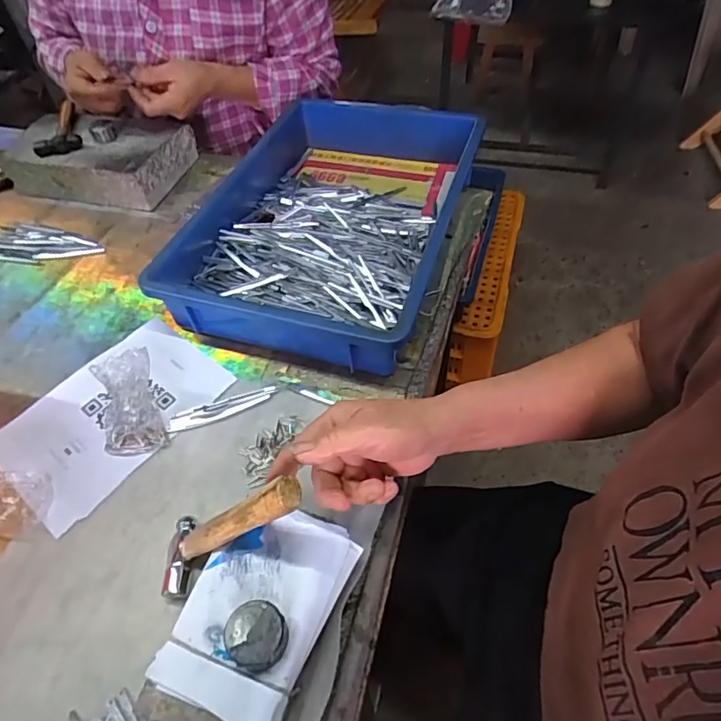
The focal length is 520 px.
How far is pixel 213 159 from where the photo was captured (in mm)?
796

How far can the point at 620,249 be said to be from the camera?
129.7cm

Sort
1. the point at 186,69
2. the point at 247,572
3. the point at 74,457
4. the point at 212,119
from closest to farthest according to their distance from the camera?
the point at 247,572, the point at 74,457, the point at 186,69, the point at 212,119

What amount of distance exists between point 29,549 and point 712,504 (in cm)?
48.5

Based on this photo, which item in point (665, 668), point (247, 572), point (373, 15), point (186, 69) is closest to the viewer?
point (665, 668)

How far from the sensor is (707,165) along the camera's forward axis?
1.35m

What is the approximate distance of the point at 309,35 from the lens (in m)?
0.76

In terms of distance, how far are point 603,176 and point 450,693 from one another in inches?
50.74

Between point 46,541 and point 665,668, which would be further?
point 46,541

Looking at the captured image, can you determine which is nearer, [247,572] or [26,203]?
[247,572]

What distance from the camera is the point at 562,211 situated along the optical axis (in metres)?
1.38

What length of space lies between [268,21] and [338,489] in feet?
2.18

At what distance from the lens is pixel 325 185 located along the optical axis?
27.84 inches

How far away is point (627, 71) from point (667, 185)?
1.039ft

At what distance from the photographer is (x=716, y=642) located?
8.95 inches

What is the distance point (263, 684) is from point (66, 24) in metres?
0.92

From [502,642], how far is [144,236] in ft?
2.07

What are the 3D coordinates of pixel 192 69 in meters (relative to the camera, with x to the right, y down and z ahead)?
(-0.223, -0.386, 0.688)

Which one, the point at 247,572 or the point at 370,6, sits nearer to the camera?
the point at 247,572

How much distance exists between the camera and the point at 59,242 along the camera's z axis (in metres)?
0.68

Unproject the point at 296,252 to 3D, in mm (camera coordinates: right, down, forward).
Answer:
(-74, -125, 599)

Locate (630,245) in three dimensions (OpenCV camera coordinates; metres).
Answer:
(0.676, -0.288, 1.296)

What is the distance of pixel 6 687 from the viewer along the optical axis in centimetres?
37.3
